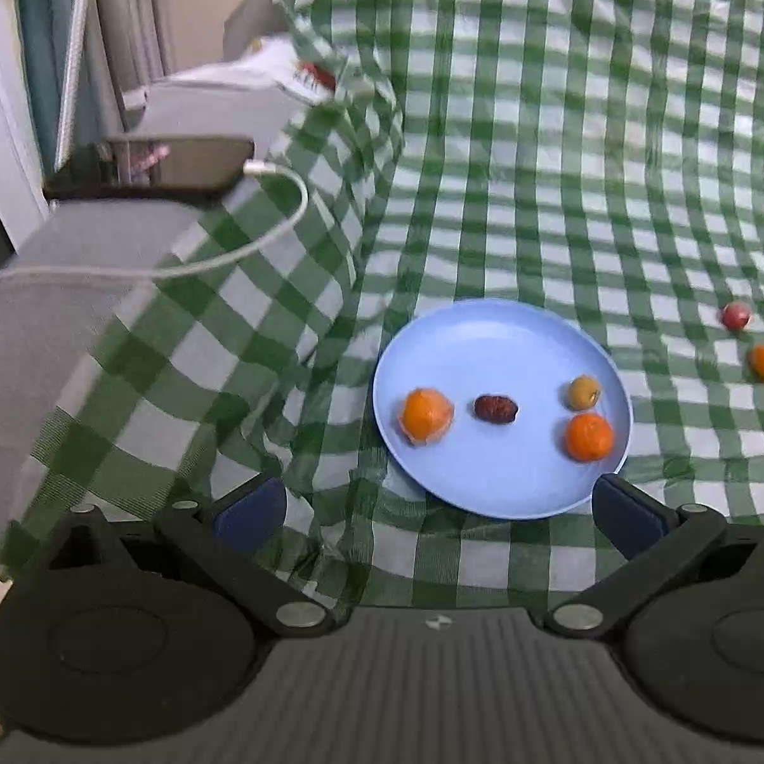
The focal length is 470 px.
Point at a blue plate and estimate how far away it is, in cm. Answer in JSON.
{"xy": [500, 332], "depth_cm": 40.8}
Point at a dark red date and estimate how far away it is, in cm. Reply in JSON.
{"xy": [495, 408], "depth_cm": 34.7}
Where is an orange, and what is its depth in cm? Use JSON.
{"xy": [589, 436], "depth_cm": 32.9}
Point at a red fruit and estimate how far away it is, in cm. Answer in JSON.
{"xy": [735, 317], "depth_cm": 44.7}
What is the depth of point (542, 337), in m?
0.404
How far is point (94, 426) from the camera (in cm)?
16.8
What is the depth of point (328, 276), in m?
0.350
